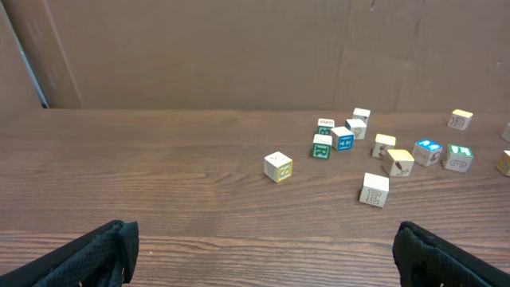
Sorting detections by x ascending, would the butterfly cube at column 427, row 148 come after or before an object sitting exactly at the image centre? After.
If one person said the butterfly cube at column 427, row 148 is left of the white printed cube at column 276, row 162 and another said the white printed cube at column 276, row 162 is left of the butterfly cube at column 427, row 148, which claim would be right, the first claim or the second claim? The second claim.
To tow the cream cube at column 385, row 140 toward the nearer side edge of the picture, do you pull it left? No.
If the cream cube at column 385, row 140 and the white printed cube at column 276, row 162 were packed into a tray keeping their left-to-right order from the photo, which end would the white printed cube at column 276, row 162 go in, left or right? Left.
